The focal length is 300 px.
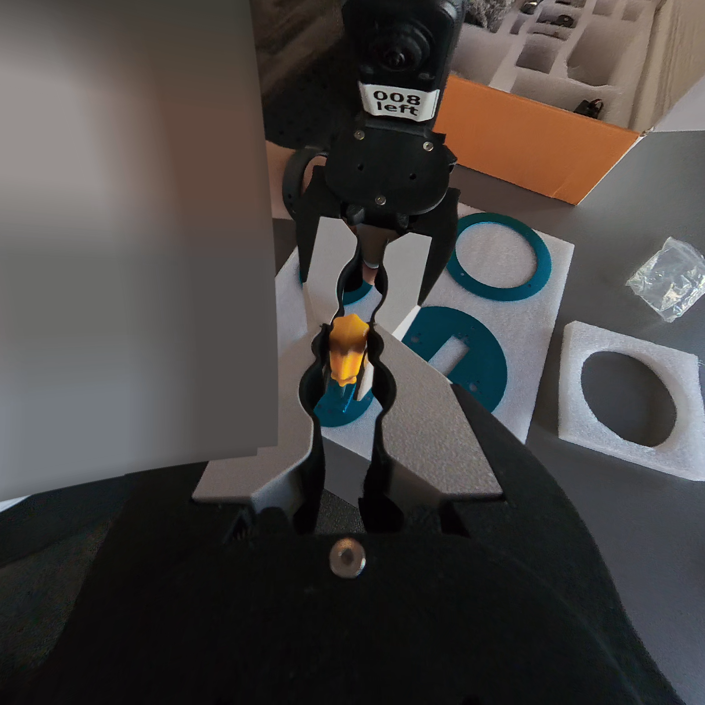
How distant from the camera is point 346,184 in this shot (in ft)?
0.56

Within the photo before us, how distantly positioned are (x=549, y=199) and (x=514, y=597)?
0.45m

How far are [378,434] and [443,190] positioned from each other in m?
0.15

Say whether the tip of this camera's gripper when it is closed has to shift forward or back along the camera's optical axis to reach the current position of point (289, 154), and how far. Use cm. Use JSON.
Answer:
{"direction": "forward", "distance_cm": 10.6}

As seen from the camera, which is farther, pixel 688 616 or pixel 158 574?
pixel 688 616

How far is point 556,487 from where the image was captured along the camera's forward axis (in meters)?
0.07

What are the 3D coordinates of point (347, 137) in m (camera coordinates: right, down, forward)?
(-0.003, -0.126, 0.174)

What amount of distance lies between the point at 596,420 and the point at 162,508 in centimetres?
31.7

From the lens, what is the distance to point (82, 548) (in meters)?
0.81

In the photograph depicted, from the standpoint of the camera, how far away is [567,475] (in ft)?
0.82

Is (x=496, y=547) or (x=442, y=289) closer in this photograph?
(x=496, y=547)

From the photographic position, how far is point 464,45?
390mm

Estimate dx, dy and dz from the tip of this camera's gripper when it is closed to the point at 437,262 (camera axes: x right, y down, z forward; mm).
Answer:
(50, -38, 15)

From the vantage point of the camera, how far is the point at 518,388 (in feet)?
0.90

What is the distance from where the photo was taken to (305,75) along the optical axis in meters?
0.42

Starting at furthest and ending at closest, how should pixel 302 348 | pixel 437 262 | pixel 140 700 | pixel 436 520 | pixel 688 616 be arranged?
pixel 688 616 → pixel 437 262 → pixel 302 348 → pixel 436 520 → pixel 140 700

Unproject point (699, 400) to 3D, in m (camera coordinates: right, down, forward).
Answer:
(0.310, 0.042, 0.264)

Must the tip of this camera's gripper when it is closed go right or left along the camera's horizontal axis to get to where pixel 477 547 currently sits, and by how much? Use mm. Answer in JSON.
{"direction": "right", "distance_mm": 23}

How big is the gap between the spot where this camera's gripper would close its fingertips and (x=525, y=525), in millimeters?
112

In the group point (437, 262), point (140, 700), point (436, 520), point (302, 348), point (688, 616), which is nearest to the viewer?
point (140, 700)

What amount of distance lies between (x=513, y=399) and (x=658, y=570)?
0.521ft

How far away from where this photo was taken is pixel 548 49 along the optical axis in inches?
14.67

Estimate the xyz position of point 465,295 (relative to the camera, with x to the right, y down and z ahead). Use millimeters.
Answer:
(118, -59, 310)

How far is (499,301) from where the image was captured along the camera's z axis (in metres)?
0.31

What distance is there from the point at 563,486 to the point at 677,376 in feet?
0.51

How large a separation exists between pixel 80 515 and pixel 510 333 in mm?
493
